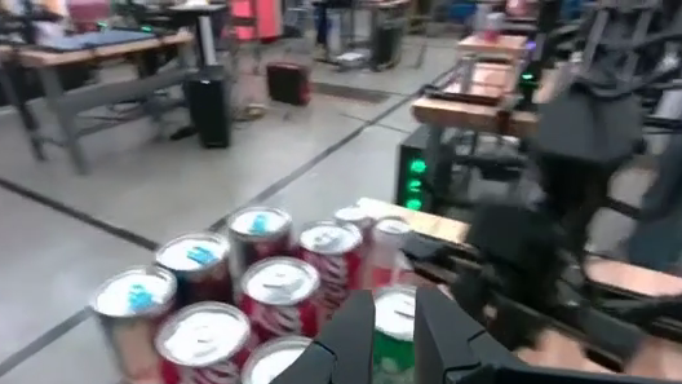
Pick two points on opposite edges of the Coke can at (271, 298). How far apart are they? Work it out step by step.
Actual size ≈ 5.5 cm
Opposite edges: (239, 301), (316, 295)
Apparent size = sqrt((316 - 239)^2 + (301 - 295)^2) = 77 px
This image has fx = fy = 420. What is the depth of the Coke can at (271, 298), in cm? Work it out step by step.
Depth = focal length * actual size / apparent size = 420 * 5.5 / 77 = 30.0 cm
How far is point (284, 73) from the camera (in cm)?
444.9
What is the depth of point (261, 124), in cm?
405.5
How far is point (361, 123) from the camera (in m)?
4.05
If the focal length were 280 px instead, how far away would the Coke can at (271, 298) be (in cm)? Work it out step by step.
Depth = focal length * actual size / apparent size = 280 * 5.5 / 77 = 20.0 cm
